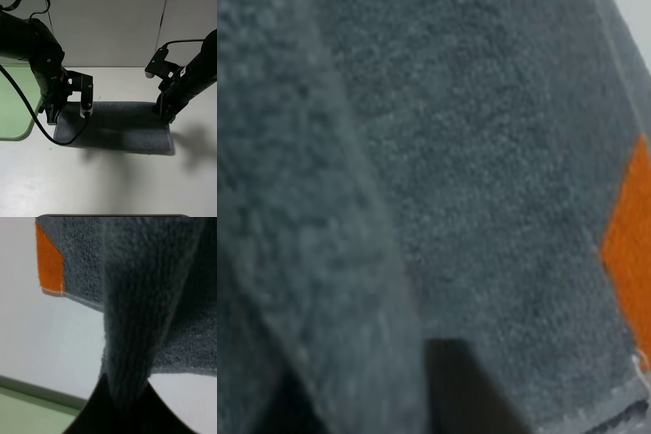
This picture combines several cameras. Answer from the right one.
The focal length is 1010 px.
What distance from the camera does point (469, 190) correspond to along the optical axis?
0.686 feet

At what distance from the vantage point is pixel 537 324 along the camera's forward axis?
0.705 ft

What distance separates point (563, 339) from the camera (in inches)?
8.52

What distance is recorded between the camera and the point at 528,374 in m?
0.22

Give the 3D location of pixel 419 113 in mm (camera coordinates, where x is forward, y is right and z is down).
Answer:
(205, -3, -21)

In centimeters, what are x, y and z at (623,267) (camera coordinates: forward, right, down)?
(22.0, 4.0, 1.1)

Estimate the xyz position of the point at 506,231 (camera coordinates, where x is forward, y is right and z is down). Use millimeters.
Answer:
(211, 15, 3)

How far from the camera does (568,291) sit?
0.22 metres

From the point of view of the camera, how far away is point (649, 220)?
22.2cm

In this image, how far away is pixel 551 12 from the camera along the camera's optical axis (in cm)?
21.1

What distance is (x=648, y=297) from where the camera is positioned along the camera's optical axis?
22.2 centimetres

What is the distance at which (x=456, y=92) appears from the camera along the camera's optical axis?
206mm
